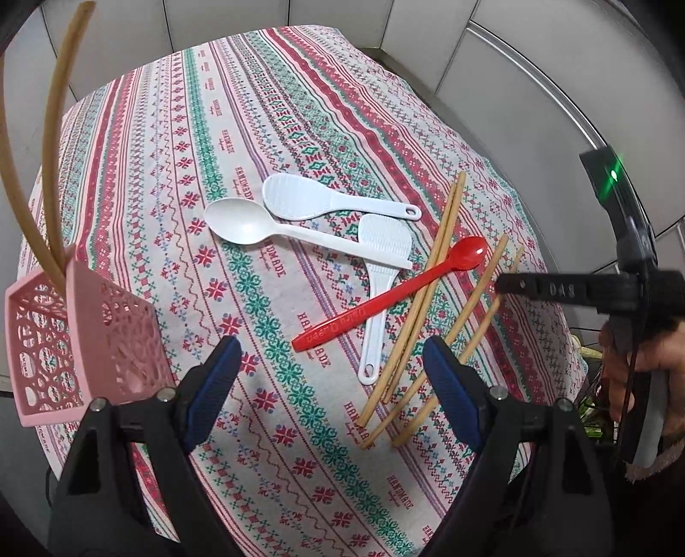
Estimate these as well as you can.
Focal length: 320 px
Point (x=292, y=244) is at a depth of 0.20m.
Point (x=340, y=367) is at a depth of 0.17m.
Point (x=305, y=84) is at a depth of 0.28m.
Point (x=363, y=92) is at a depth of 0.29m.
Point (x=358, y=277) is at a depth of 0.20m.
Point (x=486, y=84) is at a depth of 0.50m.
